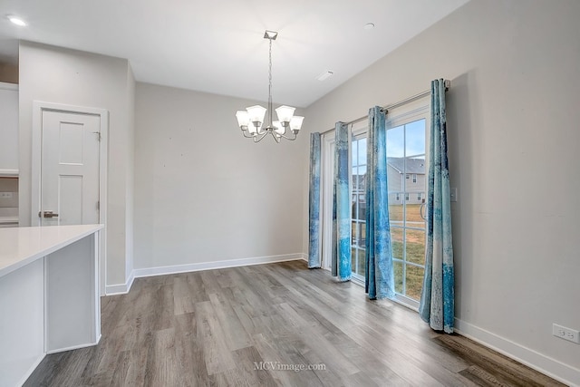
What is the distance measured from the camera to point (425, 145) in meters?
2.72

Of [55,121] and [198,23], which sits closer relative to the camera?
[198,23]

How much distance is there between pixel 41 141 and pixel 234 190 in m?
2.52

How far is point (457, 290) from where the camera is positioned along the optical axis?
7.68 feet

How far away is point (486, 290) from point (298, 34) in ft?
9.96

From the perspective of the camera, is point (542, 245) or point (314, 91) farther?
point (314, 91)

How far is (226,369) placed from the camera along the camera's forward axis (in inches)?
72.2

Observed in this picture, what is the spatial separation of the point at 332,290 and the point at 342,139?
2.17 meters

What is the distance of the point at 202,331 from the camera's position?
7.70 feet

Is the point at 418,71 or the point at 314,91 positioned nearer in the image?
the point at 418,71

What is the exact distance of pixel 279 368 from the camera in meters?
1.85

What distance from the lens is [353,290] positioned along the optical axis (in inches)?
134

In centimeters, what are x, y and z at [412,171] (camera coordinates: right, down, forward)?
(141, -25, 290)

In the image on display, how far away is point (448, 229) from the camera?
7.47 feet

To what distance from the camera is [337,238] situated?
12.4ft

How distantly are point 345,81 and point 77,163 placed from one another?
378 centimetres

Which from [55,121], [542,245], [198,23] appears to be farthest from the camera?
[55,121]

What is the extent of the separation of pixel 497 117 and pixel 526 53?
47cm

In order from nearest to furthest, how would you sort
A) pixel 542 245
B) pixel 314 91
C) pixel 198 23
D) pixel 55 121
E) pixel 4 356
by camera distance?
pixel 4 356
pixel 542 245
pixel 198 23
pixel 55 121
pixel 314 91

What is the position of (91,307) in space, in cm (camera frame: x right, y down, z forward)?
(-166, 95, 210)

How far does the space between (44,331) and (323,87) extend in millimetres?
4271

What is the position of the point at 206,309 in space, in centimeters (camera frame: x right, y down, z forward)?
(-93, 129, 280)

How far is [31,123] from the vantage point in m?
2.92
